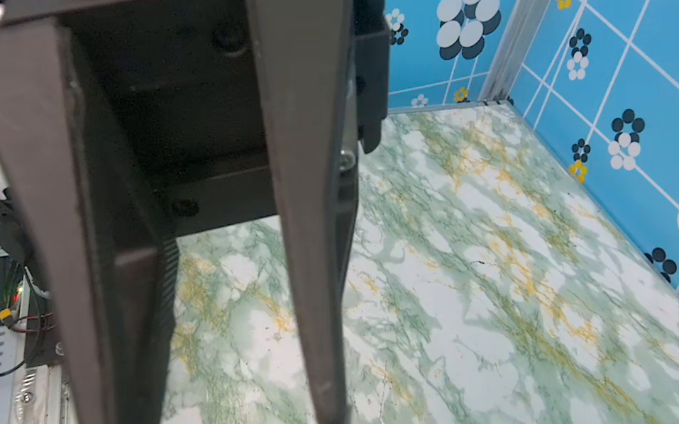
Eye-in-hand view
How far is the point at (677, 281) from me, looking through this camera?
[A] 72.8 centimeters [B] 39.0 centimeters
[A] 72.8 centimeters

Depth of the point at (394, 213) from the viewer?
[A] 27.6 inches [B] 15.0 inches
[A] 27.6 inches

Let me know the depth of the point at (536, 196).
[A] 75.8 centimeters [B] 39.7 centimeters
[A] 75.8 centimeters

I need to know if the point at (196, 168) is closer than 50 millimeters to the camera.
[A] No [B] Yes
[A] No

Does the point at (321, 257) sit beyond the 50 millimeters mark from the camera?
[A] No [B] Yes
[B] Yes

